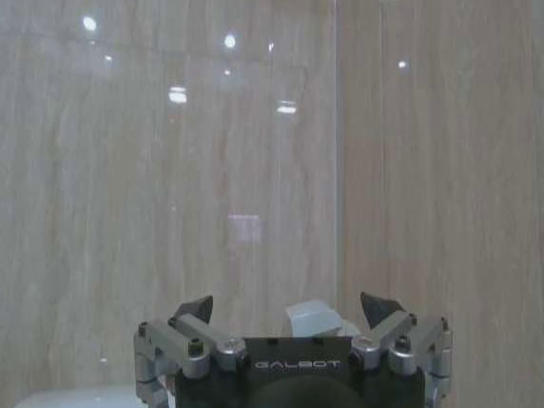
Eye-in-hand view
Query: Measure point (24, 267) to point (179, 284), straight line. Give it in mm. Answer in a sentence.
Result: The direct distance between point (24, 267) and point (179, 284) works out to 354 millimetres.
Query: how much further is point (128, 13) than point (454, 36) from the cam
Give it in mm. Answer in a sentence.
Result: Relative to point (454, 36), point (128, 13) is further back by 385 millimetres.
Query: Distance from point (128, 13) to point (258, 61)? Give it in mm. Answer in a sentence.
Result: A string stretched from point (258, 61) to point (128, 13) would measure 350 millimetres.
Query: How far are point (476, 188) and point (209, 116) from each other? Give it in mm. Answer in a sentence.
Result: Point (476, 188) and point (209, 116) are 646 millimetres apart.
